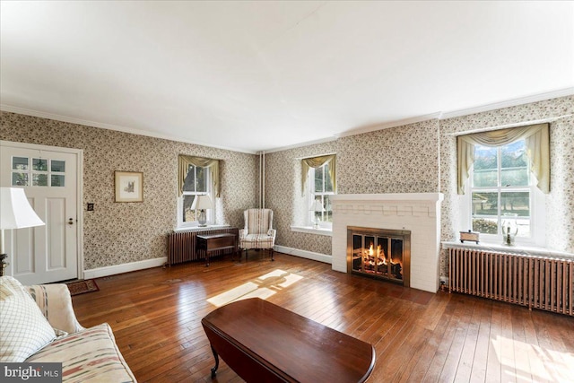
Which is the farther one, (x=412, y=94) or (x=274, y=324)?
(x=412, y=94)

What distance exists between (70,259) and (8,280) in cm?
273

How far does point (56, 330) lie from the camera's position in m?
1.61

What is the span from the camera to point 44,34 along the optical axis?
181cm

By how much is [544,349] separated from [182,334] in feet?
10.6

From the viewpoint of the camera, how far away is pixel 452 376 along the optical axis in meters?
1.83

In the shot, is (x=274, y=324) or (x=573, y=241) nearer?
(x=274, y=324)

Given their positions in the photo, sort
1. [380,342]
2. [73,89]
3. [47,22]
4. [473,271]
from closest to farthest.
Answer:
[47,22] < [380,342] < [73,89] < [473,271]

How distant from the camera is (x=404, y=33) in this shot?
5.93 feet

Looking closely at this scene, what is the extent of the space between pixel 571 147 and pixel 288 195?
14.3 feet

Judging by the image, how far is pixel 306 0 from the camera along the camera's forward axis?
1495 millimetres

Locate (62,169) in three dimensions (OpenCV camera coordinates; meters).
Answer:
(-3.37, -0.34, 3.73)

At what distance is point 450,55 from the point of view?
208cm

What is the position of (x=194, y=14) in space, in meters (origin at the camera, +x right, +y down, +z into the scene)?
(-0.60, -1.15, 1.62)

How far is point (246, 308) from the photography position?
2.09 m

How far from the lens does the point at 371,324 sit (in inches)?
101

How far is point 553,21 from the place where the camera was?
1695mm

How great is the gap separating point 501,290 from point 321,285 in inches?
87.9

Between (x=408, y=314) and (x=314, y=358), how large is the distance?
185 centimetres

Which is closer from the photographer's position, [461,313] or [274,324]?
[274,324]

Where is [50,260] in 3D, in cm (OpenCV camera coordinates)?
(-346, 101, 365)

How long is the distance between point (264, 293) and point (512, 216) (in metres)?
3.50

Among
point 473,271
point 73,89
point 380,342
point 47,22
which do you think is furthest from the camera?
point 473,271
